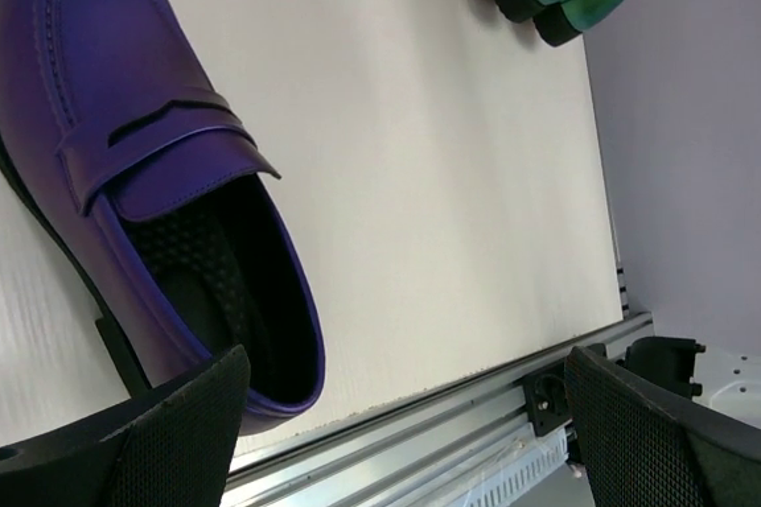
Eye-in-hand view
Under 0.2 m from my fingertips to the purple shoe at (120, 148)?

Yep.

